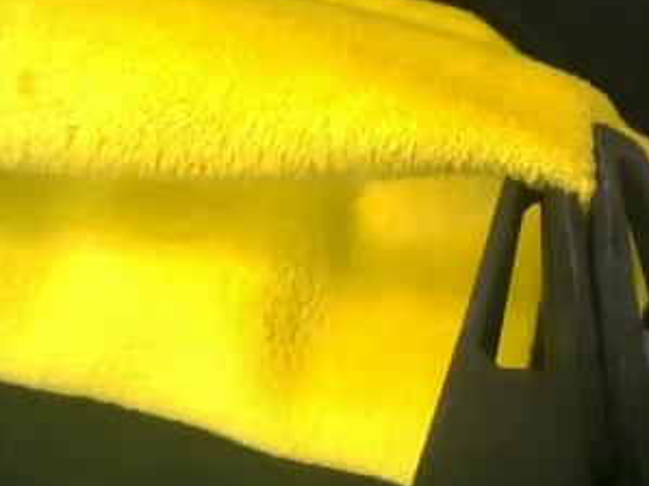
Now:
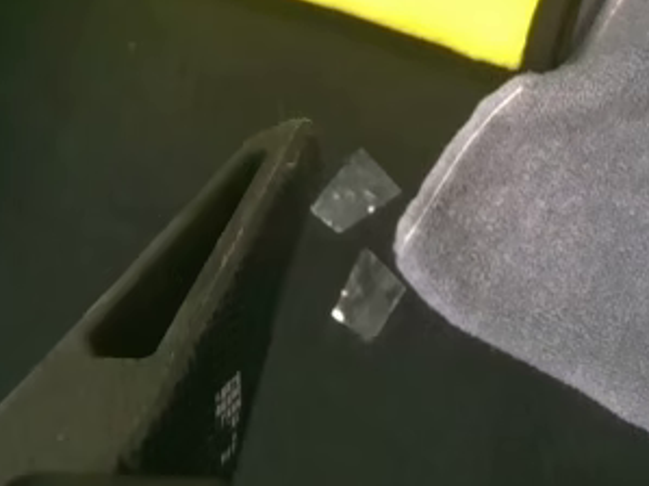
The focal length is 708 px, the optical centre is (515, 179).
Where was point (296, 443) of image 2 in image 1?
out of view
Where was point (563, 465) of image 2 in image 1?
out of view
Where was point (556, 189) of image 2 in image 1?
out of view
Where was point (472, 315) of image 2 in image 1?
out of view
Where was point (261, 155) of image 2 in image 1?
on the gripper
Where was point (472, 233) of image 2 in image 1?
out of view
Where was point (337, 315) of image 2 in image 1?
out of view
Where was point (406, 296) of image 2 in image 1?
out of view
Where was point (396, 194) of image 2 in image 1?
out of view
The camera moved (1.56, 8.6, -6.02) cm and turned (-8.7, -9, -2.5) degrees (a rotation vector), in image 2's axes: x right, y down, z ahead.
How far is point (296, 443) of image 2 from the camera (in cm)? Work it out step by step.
In image 1: out of view, so can't triangulate
Estimated depth ≈ 25.0 cm
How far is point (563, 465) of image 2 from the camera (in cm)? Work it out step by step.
In image 1: out of view, so can't triangulate
Estimated depth ≈ 24.5 cm
